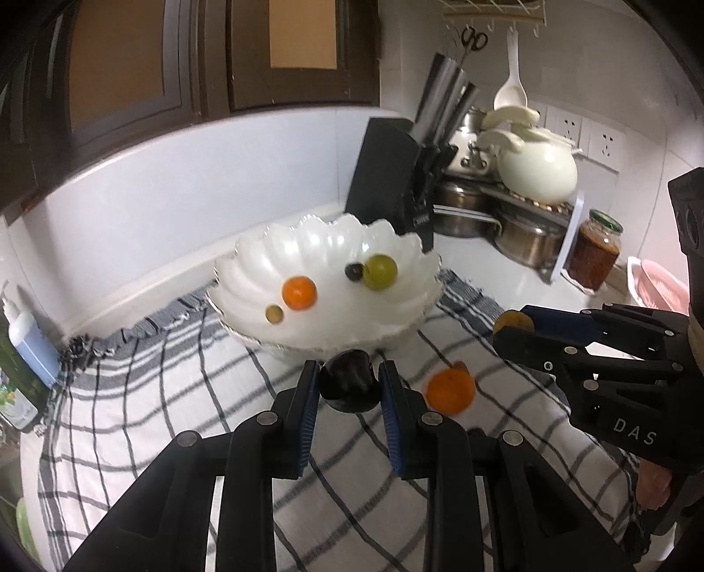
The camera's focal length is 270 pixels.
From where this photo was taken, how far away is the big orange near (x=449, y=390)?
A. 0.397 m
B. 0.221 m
B. 0.221 m
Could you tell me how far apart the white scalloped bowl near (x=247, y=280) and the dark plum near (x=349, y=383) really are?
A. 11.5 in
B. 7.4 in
A. 11.5 in
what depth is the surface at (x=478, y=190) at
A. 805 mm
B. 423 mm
B. 423 mm
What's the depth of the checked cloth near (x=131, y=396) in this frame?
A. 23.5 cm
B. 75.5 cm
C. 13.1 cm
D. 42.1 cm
A. 23.5 cm
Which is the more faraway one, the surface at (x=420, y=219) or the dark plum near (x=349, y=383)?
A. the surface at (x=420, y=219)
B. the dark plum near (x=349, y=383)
A. the surface at (x=420, y=219)
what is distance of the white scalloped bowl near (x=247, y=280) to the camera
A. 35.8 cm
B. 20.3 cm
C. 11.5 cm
A. 35.8 cm
